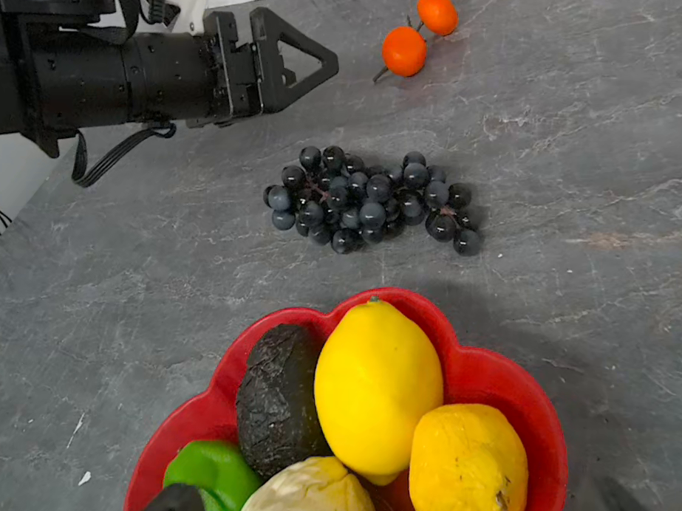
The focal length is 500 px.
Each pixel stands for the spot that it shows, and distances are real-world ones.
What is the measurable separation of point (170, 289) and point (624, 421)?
37.7 centimetres

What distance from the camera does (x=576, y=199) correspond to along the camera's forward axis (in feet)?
1.08

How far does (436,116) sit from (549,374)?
237 mm

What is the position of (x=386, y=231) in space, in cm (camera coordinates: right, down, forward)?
(3.7, -1.8, 38.3)

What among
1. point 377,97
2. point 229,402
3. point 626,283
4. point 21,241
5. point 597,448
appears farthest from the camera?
point 21,241

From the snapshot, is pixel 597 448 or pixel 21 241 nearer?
pixel 597 448

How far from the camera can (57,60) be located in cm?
30.3

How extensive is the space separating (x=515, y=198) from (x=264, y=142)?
11.07 inches

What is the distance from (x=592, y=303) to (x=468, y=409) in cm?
11.5

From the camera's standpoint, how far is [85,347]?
1.581ft

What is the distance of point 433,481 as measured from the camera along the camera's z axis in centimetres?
22.4

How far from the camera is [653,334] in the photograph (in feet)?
0.87

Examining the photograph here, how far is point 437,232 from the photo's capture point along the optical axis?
341mm

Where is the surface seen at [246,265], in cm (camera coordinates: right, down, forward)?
(-8.0, 0.7, 44.3)

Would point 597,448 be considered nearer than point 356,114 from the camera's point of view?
Yes

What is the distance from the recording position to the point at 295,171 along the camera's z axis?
392 mm

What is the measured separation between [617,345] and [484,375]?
0.09 m

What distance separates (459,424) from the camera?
0.23 metres

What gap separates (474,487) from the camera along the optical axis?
20.9 cm

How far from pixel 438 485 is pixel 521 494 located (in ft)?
0.12

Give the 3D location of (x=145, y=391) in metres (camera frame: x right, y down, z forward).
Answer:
(-0.152, 0.099, 0.419)

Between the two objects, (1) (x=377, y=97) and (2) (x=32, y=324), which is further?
(2) (x=32, y=324)

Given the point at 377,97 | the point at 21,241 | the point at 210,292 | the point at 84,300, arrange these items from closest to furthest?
the point at 210,292, the point at 377,97, the point at 84,300, the point at 21,241
